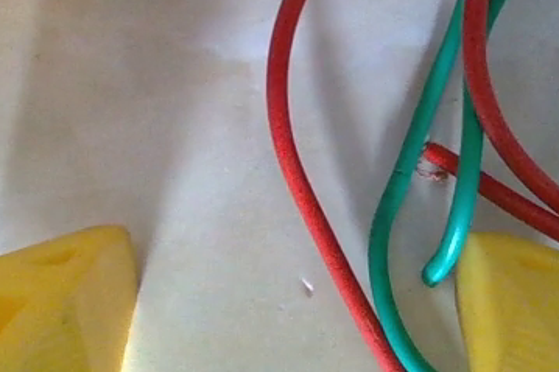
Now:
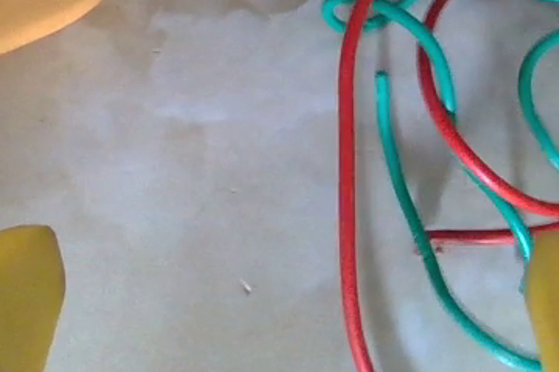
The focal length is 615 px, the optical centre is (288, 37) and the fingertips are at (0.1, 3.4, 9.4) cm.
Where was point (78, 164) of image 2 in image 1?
[85, 116]
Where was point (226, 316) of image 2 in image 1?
[279, 323]
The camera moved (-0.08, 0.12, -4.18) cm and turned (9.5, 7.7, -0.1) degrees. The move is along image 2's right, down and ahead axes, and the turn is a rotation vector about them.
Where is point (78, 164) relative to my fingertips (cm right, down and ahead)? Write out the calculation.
Same point in image 1: (85, 116)
Lens distortion: small
With the camera's turn undone = (85, 116) rotated by (-9.5, -7.7, 0.1) degrees = (-22, 230)
Shift in x = -22 − 78 = -100 px
Pixels from centre = -22 − 288 = -310 px
Depth = (focal length × move right − pixels from centre × move ahead) / shift = (615 × (-0.08) − (-310) × (-4.18)) / (-100) = (-49.2 − 1295.8) / (-100) = -1345 / (-100) = 13.4 cm
Right of the camera = (x − centre x) × depth / focal length = (78 − 288) × 13.4 / 615 = -4.6 cm
Down from the camera = (y − centre y) × depth / focal length = (164 − 37) × 13.4 / 615 = 2.8 cm
Offset = (right, down, depth) − fingertips = (-4.6, 2.8, 13.4) − (0.1, 3.4, 9.4) = (-4.7, -0.6, 4.0) cm
Between the fingers? no
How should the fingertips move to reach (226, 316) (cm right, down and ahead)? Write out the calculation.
Same point in image 1: (279, 323)
Lens distortion: small
With the camera's turn undone = (279, 323) rotated by (-9.5, -7.7, 0.1) degrees = (190, 463)
Shift in y = 463 − 316 = 147 px
Pixels from centre = 463 − 37 = 426 px
Depth = (focal length × move down − pixels from centre × move ahead) / shift = (615 × 0.12 − 426 × (-4.18)) / 147 = (73.8 − (-1780.68)) / 147 = 1854.48 / 147 = 12.6 cm
Right of the camera = (x − centre x) × depth / focal length = (226 − 288) × 12.6 / 615 = -1.3 cm
Down from the camera = (y − centre y) × depth / focal length = (316 − 37) × 12.6 / 615 = 5.7 cm
Offset = (right, down, depth) − fingertips = (-1.3, 5.7, 12.6) − (0.1, 3.4, 9.4) = (-1.4, 2.3, 3.2) cm
Between the fingers? no
